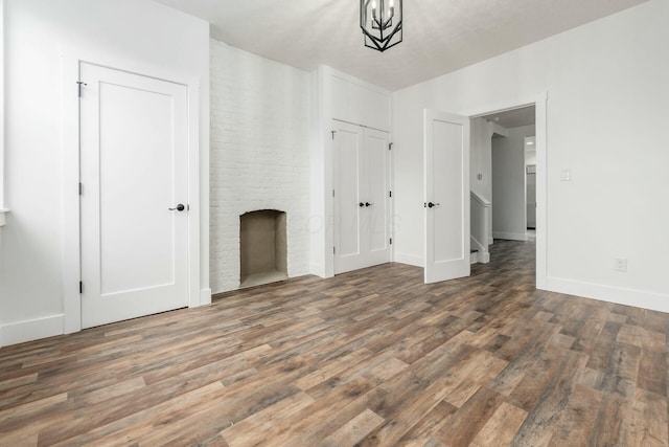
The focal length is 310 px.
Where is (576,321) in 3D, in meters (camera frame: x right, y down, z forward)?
(1.96, 0.80, 2.47)

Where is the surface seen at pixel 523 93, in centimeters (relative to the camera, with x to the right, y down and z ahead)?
(219, -151, 354)

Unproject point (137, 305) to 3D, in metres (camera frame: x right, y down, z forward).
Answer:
(-1.72, 0.71, 2.66)

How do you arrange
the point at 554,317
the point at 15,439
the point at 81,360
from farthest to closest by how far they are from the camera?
the point at 554,317 → the point at 81,360 → the point at 15,439

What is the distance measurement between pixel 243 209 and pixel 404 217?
2.53 m

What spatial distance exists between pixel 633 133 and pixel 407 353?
9.77 ft

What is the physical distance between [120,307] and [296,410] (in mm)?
2000

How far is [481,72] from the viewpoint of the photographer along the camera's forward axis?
392cm

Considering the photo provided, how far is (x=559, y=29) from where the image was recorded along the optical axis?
10.4ft

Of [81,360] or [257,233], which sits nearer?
[81,360]

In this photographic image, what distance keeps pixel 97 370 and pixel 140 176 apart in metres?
1.56

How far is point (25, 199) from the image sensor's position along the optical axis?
221cm

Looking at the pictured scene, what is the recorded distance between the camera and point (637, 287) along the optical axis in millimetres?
2840

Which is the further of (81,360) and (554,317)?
(554,317)

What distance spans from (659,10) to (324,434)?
4244 mm

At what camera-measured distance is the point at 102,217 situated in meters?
2.51

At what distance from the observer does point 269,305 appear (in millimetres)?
2963

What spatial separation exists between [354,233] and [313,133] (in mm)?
1521

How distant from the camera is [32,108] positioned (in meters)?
2.22

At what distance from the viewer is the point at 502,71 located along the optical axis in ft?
12.2

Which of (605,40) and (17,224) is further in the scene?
(605,40)

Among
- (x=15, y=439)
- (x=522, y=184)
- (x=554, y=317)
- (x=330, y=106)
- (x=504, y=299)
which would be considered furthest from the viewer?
(x=522, y=184)

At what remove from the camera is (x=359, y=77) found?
4.39 metres
